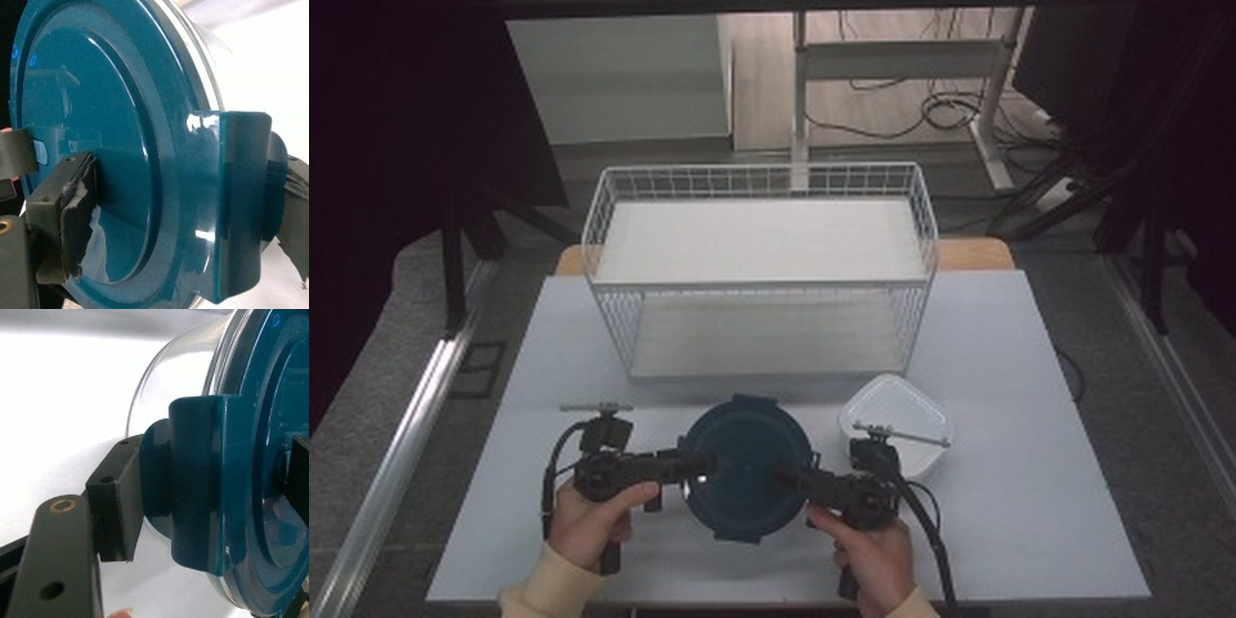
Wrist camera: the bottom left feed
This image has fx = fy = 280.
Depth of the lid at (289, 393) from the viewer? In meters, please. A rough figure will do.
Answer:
0.11m, roughly.
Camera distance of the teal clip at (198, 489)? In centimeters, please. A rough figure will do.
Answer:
Close to 9cm.
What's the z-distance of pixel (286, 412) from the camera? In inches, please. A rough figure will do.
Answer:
Roughly 4in from the viewpoint.
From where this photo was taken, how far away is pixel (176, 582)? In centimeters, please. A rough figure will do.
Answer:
Roughly 18cm.
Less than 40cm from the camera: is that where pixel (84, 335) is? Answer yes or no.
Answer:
yes
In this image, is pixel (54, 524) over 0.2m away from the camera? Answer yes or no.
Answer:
no
